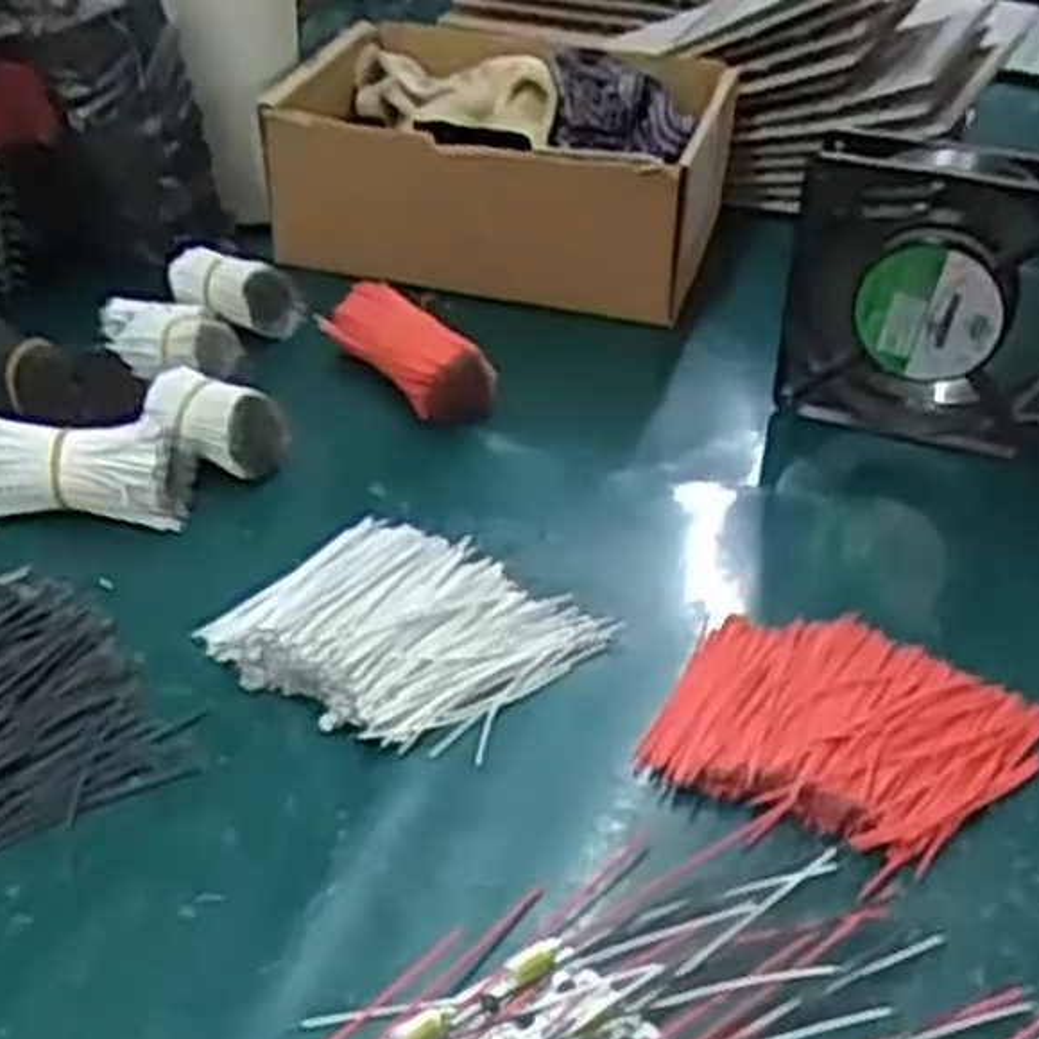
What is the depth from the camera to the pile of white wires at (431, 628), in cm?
48.7
